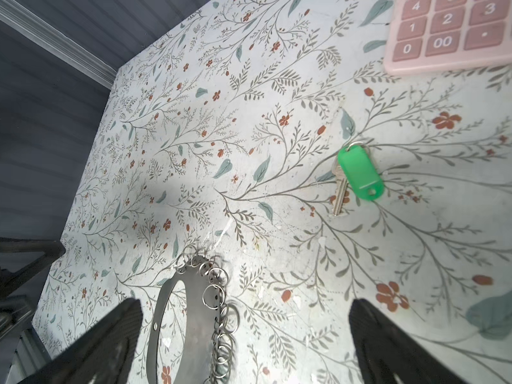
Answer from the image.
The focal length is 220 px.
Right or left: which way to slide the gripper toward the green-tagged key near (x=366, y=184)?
right
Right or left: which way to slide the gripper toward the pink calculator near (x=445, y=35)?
right
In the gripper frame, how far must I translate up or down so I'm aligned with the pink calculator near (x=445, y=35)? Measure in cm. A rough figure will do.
11 centimeters up
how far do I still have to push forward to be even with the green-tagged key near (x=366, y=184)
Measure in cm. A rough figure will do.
9 centimeters
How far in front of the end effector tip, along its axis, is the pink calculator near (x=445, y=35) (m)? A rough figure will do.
0.13 meters
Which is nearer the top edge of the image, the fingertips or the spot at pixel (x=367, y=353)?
the fingertips
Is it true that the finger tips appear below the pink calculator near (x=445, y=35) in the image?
yes
